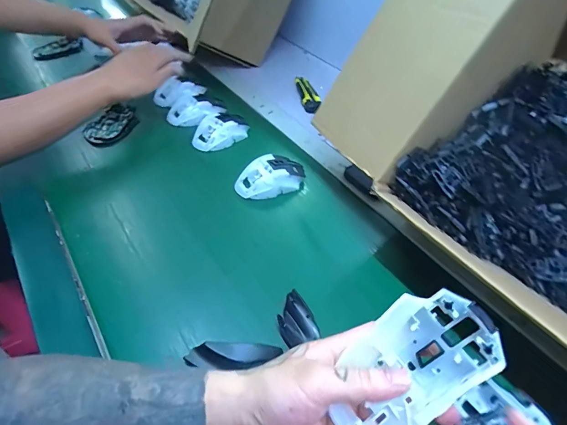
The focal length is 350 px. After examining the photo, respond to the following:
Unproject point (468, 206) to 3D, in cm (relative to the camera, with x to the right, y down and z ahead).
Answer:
(20.6, -0.6, 39.4)

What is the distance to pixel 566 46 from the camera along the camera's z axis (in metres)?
0.464

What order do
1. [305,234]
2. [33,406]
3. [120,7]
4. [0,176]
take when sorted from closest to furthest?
[33,406], [0,176], [305,234], [120,7]

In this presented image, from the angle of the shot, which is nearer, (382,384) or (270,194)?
(382,384)

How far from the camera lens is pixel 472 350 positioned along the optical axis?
225 mm

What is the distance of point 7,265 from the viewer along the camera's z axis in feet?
2.312

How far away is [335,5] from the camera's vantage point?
0.891 metres

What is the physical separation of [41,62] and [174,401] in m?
0.915

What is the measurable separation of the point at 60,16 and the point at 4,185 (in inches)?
15.87

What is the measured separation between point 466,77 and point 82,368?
1.486 feet

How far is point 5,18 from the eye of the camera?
64.5 centimetres

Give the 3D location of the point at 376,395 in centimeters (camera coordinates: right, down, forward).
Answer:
(5.6, 11.0, 21.3)

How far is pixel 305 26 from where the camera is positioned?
0.903m

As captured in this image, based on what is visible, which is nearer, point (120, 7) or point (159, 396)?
point (159, 396)

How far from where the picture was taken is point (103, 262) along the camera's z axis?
0.495 metres

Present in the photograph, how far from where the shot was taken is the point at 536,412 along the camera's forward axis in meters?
0.328

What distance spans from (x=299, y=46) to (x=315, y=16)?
3.17 inches

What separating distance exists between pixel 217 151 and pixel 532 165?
0.468 metres

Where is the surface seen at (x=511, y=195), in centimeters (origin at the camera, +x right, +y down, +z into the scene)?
(26.2, -2.0, 40.8)

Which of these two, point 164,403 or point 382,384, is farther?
point 164,403

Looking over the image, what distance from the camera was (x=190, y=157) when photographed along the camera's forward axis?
2.082 feet

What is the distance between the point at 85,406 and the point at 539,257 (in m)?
0.459

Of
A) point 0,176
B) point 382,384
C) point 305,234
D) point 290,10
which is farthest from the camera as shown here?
point 290,10
